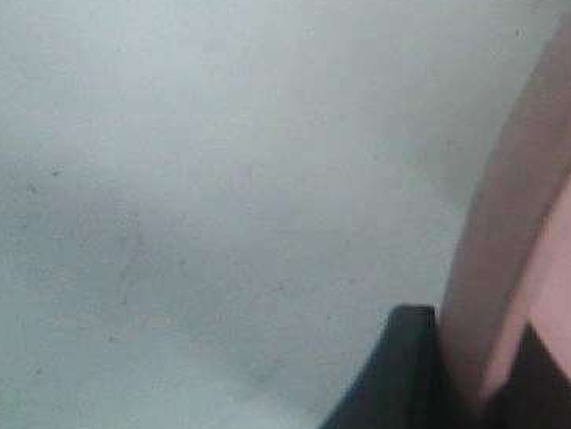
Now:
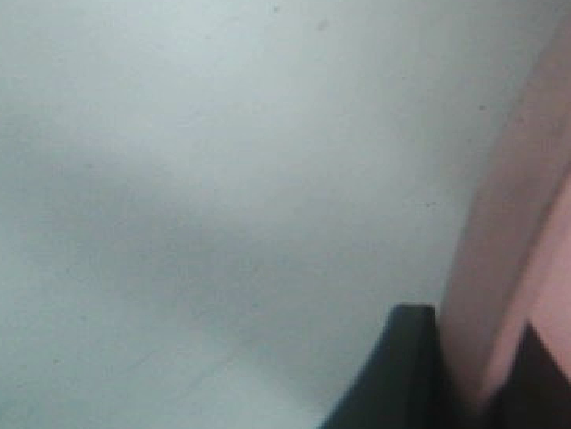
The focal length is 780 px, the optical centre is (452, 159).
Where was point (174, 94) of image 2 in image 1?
[454, 84]
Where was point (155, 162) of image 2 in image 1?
[433, 138]
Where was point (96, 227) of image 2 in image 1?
[387, 191]
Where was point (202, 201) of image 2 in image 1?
[459, 171]
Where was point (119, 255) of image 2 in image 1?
[398, 214]
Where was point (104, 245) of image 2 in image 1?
[389, 205]
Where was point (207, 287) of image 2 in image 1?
[452, 243]
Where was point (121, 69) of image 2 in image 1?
[423, 63]
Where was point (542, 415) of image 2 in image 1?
on the gripper
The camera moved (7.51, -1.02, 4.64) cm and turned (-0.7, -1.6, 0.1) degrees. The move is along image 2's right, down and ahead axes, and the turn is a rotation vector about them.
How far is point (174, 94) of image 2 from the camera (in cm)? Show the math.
Same point in image 1: (454, 84)
Lens distortion: small
Without the rotation = (454, 84) rotated by (0.7, 1.6, -0.1) degrees = (476, 74)
Disparity in x = 476 - 174 = 302 px
Pixels from centre = 476 - 452 = 24 px
Depth = (focal length * move right - pixels from centre * move ahead) / disparity = (780 * 7.51 - 24 * 4.64) / 302 = (5857.8 - 111.36) / 302 = 5746.44 / 302 = 19.0 cm
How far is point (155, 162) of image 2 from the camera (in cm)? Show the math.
Same point in image 1: (433, 138)
Lens distortion: small
Without the rotation = (433, 138) rotated by (0.7, 1.6, -0.1) degrees = (455, 128)
Disparity in x = 455 - 155 = 300 px
Pixels from centre = 455 - 452 = 3 px
Depth = (focal length * move right - pixels from centre * move ahead) / disparity = (780 * 7.51 - 3 * 4.64) / 300 = (5857.8 - 13.92) / 300 = 5843.88 / 300 = 19.5 cm
